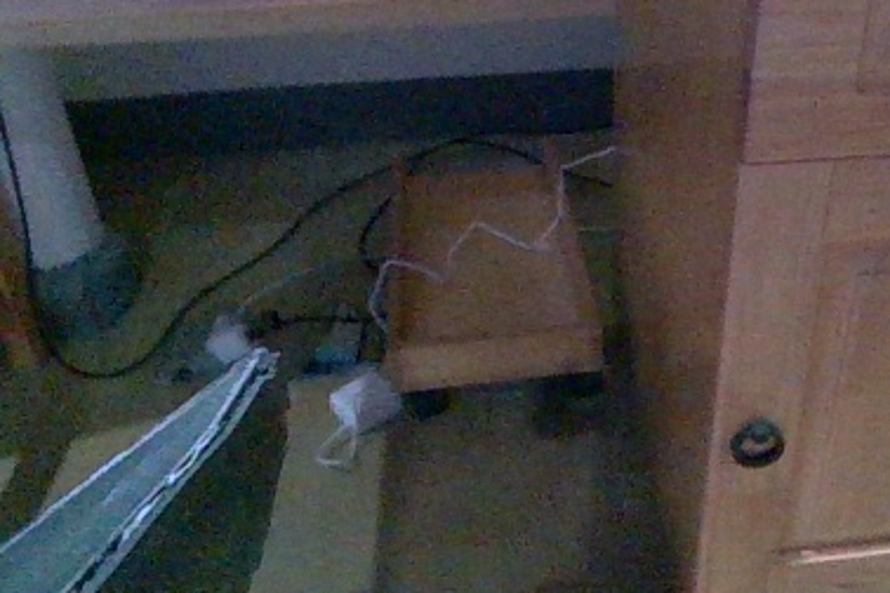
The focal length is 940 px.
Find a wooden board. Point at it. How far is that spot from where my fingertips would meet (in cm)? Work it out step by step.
Where the fingertips would meet: at (658, 388), depth ≈ 10.0 cm
Wooden board: at (507, 314), depth ≈ 100.6 cm
Forward = object depth - fingertip depth = 100.6 - 10.0 = 90.6 cm
Right of the fingertips ≈ -9.1 cm
Down from the fingertips ≈ 12.3 cm
Straight-line distance = √(forward² + right² + down²) = √(90.6² + (-9.1)² + 12.3²) = 91.9 cm
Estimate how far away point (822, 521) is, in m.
0.740
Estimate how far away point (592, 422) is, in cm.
104.2
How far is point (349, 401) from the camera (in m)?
1.036
